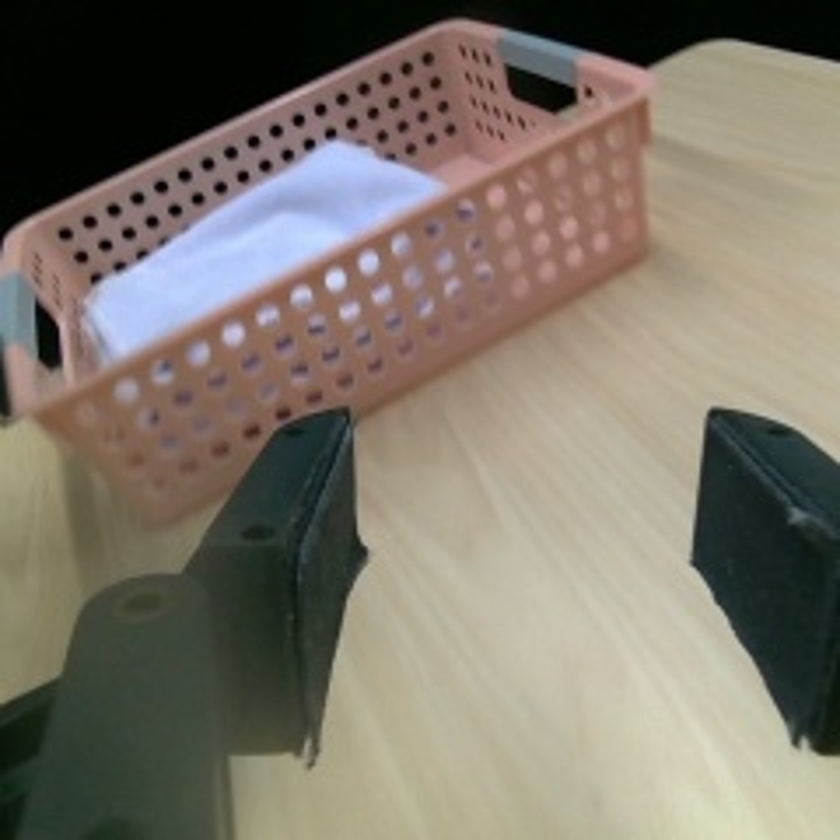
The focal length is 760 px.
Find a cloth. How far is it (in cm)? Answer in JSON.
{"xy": [281, 225], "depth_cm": 42.3}
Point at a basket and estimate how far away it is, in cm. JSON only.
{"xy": [421, 299], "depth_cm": 32.9}
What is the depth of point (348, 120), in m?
0.472
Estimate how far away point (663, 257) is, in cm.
37.1
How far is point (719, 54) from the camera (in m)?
0.522
